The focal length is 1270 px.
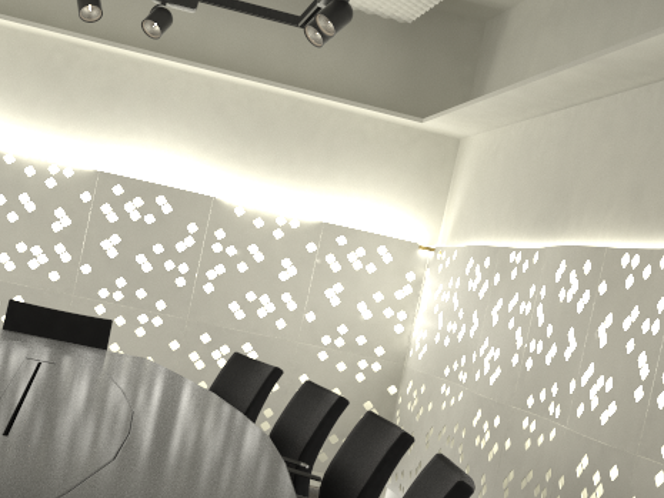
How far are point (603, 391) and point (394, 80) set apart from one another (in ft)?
10.2

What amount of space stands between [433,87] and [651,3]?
227 cm

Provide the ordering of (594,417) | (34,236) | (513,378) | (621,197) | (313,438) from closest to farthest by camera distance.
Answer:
(313,438), (594,417), (621,197), (513,378), (34,236)

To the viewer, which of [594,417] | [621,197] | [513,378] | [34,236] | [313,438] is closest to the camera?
[313,438]

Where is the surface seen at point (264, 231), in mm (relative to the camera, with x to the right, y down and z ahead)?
(-352, -88, 6654)

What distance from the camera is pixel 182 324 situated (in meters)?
6.56

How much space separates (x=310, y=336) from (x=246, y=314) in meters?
0.36

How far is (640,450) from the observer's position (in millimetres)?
3839

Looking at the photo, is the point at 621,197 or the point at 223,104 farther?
the point at 223,104

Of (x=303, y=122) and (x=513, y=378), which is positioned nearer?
(x=513, y=378)

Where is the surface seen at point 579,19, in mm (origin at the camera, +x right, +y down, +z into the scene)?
(1059, -982, 5517)

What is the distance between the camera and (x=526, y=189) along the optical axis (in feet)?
18.7

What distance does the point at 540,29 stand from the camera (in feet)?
19.8

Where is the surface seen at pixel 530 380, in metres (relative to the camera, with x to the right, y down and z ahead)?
(0.77, 0.51, 4.91)

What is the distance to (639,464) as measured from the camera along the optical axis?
3829 millimetres

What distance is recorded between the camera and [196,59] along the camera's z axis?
6.71 meters

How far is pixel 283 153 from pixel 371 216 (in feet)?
1.92

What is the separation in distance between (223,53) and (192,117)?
14.8 inches

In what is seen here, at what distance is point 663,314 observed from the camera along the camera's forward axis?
12.8 ft

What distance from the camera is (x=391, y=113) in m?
6.67

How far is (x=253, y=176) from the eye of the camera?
677 centimetres

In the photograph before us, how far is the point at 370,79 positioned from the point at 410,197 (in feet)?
2.20

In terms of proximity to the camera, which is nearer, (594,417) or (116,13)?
(594,417)
